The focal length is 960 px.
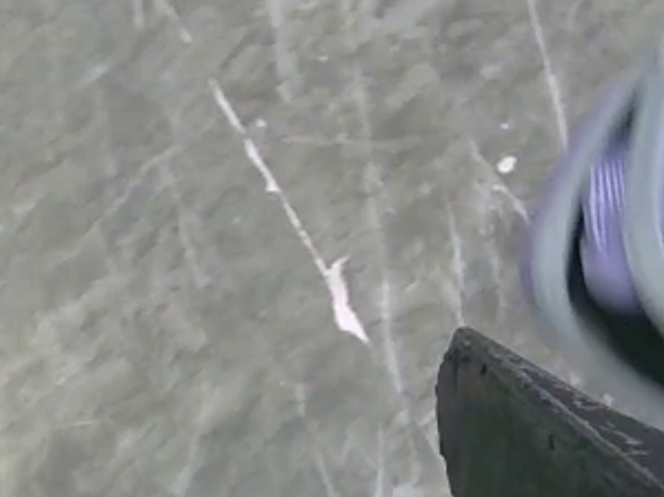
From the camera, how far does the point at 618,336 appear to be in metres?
0.203

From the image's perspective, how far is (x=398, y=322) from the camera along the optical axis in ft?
1.189

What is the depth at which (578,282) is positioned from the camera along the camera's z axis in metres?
0.207

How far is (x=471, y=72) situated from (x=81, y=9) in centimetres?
15.4

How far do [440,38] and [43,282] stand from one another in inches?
7.16

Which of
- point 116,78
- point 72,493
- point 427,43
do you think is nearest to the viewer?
point 72,493

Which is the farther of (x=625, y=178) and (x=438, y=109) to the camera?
(x=438, y=109)

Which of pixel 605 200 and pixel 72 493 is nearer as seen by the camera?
pixel 605 200

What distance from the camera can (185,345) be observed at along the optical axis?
0.343 m

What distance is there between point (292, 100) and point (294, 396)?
112mm

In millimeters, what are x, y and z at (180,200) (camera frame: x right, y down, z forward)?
(-57, -18, 352)

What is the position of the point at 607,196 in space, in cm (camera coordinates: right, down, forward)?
(5.3, -1.0, 19.9)

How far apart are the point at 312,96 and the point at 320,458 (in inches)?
5.33

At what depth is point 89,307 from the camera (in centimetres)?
33.7

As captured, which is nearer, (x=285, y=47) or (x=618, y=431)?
(x=618, y=431)

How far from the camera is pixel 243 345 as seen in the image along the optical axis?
1.141 feet

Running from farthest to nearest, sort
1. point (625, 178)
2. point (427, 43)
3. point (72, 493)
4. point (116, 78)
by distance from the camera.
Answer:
point (427, 43) > point (116, 78) > point (72, 493) > point (625, 178)

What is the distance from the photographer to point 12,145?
0.341 m

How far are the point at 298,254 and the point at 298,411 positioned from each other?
0.058 metres

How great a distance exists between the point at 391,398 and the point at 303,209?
76mm

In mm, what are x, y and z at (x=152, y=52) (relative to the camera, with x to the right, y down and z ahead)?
(-69, -75, 359)

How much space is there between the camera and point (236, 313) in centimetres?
34.9

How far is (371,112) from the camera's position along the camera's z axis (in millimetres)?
375
